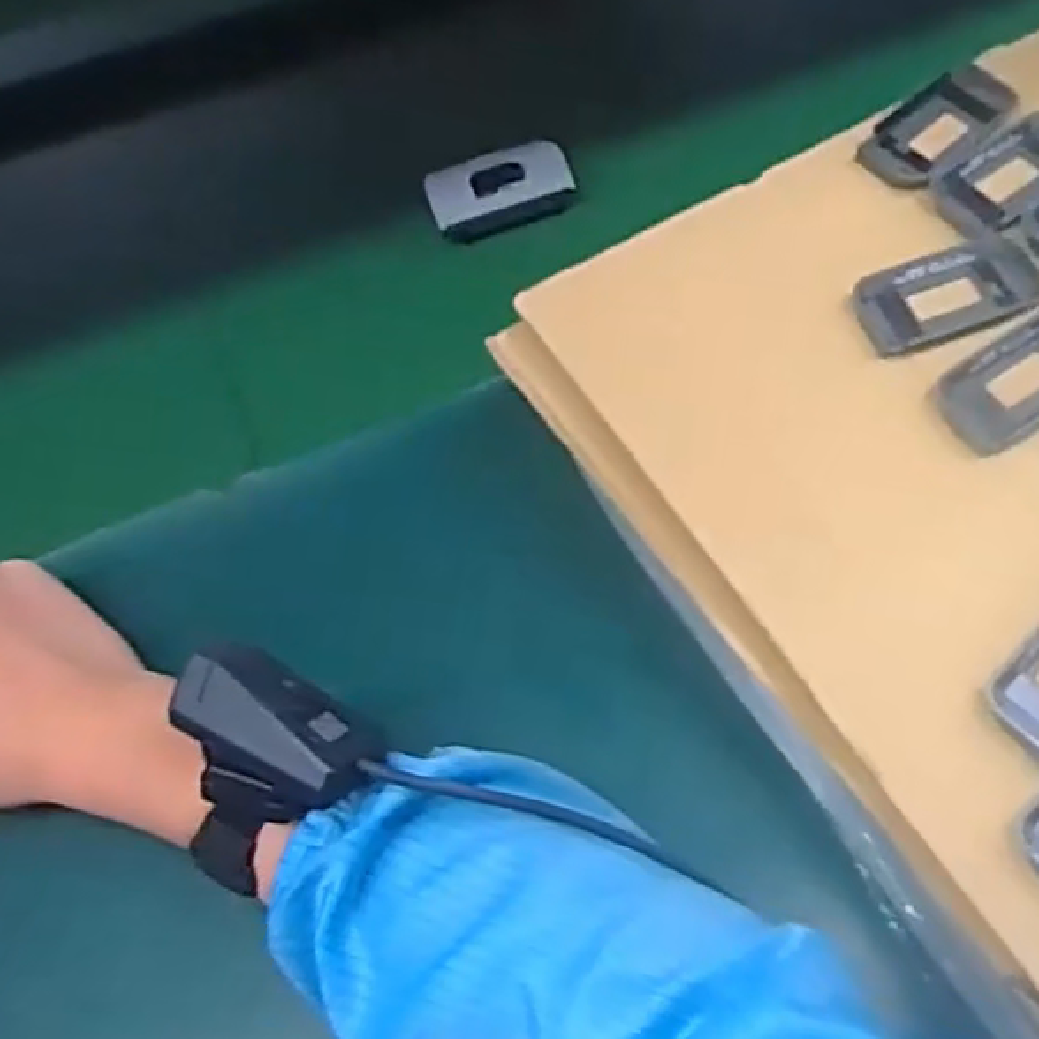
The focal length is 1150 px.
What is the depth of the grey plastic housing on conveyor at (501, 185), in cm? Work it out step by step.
Edge pixels: (430, 213), (571, 166)
Real size ≈ 7.8 cm
Size in pixels = √((571 - 430)² + (213 - 166)²) = 149 px
Depth = focal length × real size / size in pixels = 1150 × 7.8 / 149 = 60.2 cm
